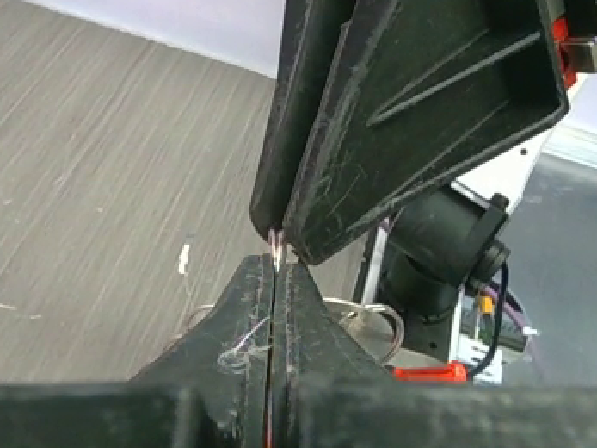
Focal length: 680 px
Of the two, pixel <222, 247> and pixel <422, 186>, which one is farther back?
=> pixel <222, 247>
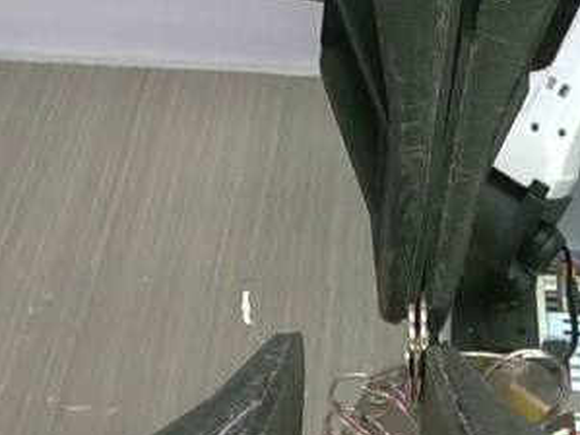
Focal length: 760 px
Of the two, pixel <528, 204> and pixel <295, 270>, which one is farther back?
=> pixel <295, 270>
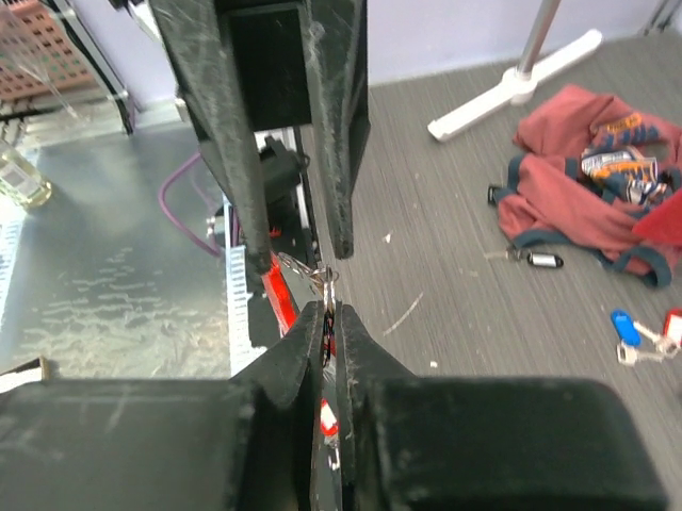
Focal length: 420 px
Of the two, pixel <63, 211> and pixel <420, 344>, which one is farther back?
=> pixel <63, 211>
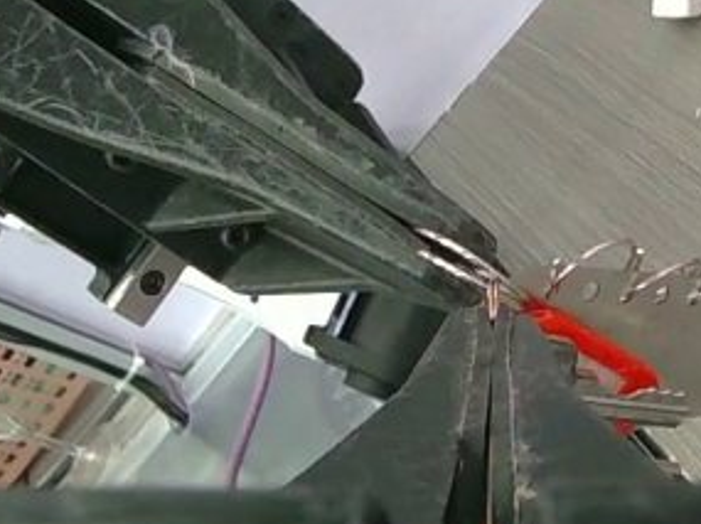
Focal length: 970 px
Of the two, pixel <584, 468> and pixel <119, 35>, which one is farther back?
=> pixel <119, 35>
